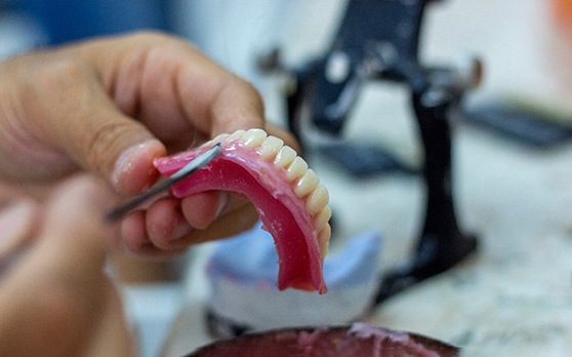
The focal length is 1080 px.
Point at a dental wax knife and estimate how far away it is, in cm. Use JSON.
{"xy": [164, 184], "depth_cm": 35.4}
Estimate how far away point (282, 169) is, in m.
0.34
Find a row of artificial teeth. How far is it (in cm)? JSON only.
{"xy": [292, 175], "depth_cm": 33.7}
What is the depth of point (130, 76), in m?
0.46
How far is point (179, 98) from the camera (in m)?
0.45
